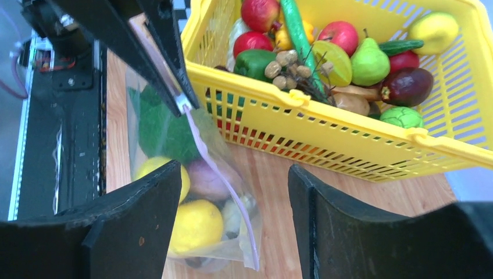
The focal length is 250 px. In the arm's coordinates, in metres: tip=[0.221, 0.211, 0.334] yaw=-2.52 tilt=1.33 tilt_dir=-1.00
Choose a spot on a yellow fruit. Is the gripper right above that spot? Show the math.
Yellow fruit: at (199, 226)
Spot straight below the gripper: (212, 208)
Gap right in the image ≈ -0.013 m
Gap up in the image ≈ -0.019 m
Image right, in the arm's axes = (cos(yaw), sin(yaw)) = (cos(-2.52), sin(-2.52)) = (-0.813, -0.582)
Image up, in the arm's axes = (-sin(yaw), cos(yaw)) = (0.582, -0.813)
Move = gap right × image right + gap up × image up = -0.013 × (-0.813, -0.582) + (-0.019) × (0.582, -0.813) = (0.000, 0.023) m
Goal = tip + move = (0.221, 0.211) + (0.000, 0.023) = (0.221, 0.234) m
Distance to move = √(0.000² + 0.023²) = 0.023 m
Lined up (within 0.02 m)? 0.023 ≥ 0.02, so no
